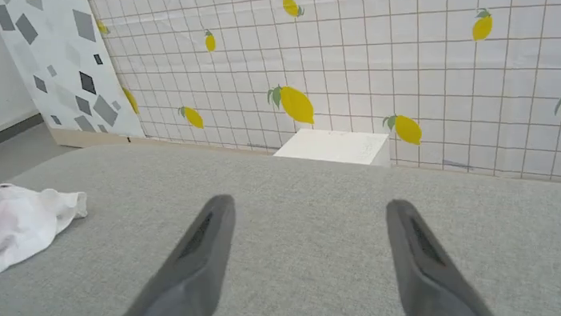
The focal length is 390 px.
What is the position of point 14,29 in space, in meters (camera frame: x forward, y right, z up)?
(1.336, -0.887, 0.430)

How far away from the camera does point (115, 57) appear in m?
1.167

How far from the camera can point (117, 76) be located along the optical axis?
47.30 inches

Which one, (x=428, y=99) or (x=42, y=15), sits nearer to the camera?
(x=428, y=99)

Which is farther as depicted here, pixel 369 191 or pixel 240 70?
pixel 240 70

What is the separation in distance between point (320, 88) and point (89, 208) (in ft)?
2.074

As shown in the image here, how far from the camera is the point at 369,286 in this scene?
0.660ft

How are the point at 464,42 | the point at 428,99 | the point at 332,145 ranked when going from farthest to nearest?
the point at 332,145
the point at 428,99
the point at 464,42

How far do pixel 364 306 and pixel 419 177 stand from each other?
0.456ft

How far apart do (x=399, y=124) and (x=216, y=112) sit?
49.6cm

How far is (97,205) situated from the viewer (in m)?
0.340

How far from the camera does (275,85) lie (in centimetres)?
93.9

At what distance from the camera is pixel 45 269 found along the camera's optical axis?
26.5cm

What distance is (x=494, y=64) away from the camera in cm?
68.2

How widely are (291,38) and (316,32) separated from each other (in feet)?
0.208

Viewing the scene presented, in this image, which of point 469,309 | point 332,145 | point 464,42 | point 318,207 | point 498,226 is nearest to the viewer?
point 469,309

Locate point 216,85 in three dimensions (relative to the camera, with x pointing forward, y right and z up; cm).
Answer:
(103.4, -16.6, 18.7)

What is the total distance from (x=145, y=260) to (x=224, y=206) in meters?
0.178

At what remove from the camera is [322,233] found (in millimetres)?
249

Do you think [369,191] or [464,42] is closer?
[369,191]

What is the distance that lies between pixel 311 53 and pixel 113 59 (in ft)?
2.114

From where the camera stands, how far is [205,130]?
1.142 m

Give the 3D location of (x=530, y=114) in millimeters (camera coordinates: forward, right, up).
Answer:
(691, 447, 77)
